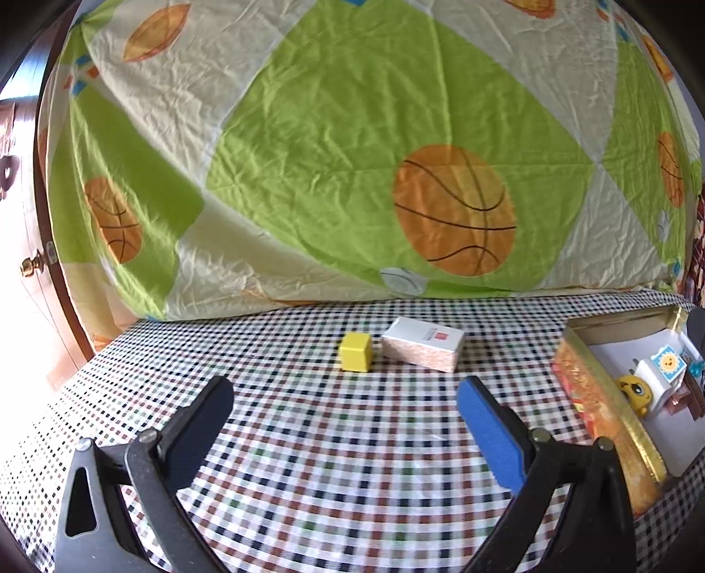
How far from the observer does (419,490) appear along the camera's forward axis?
5.47 inches

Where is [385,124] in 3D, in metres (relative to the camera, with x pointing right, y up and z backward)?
(0.044, 0.190, -0.242)

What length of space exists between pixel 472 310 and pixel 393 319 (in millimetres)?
110

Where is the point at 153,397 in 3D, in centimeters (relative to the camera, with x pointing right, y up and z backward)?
(-21.7, -10.9, -23.7)

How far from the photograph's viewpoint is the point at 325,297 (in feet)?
1.25

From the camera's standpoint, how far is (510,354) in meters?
0.24

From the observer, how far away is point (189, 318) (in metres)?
0.38

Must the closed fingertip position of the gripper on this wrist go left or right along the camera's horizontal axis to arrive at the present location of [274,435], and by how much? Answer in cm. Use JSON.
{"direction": "left", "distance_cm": 5.6}

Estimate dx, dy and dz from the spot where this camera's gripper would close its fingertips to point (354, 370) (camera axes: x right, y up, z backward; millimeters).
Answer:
(11, -32, -128)

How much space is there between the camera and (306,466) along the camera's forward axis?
0.546 ft

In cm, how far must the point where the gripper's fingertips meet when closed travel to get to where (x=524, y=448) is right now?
9.1

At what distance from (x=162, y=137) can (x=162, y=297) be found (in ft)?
0.80

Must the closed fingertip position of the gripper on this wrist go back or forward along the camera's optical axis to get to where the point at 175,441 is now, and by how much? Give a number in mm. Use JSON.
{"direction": "back", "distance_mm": 69}

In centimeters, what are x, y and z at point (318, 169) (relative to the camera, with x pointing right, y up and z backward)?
(-2.9, 14.6, -27.3)

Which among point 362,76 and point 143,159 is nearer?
point 362,76

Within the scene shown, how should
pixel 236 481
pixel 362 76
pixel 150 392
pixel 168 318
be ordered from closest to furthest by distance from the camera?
pixel 236 481, pixel 362 76, pixel 150 392, pixel 168 318

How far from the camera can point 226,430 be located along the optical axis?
0.656 feet

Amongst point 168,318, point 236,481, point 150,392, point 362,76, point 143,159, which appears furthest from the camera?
point 168,318

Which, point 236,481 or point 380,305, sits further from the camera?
point 380,305

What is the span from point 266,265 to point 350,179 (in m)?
0.16

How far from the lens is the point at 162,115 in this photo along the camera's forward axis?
23.9 centimetres

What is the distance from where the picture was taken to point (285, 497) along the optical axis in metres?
0.14

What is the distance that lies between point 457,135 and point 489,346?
23.7 cm

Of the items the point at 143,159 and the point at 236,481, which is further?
the point at 143,159

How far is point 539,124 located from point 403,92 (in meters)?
0.18

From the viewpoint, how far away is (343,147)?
0.850ft

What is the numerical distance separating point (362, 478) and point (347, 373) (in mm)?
116
